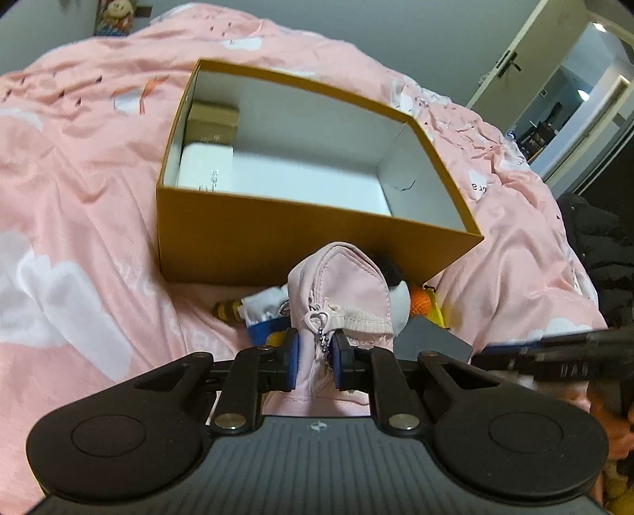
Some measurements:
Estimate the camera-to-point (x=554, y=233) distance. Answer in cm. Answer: 38.4 cm
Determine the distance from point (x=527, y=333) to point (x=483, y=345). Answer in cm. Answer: 5.6 cm
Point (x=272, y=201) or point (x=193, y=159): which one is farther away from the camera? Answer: Point (x=193, y=159)
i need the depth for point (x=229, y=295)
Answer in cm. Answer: 24.8 cm
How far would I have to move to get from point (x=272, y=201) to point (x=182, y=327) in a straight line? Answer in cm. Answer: 12.4 cm
